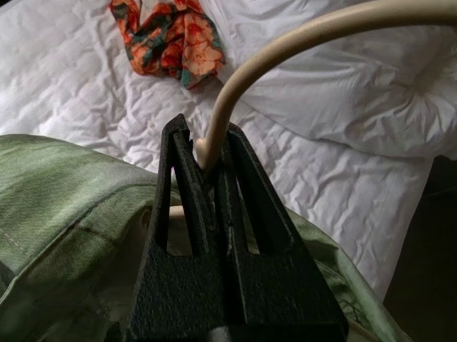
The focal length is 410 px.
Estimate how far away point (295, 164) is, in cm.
101.0
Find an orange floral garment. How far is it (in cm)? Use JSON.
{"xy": [173, 45], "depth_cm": 101.5}
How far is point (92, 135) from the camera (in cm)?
93.5
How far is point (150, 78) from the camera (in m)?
1.06
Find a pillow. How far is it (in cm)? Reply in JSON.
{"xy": [380, 92], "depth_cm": 97.7}
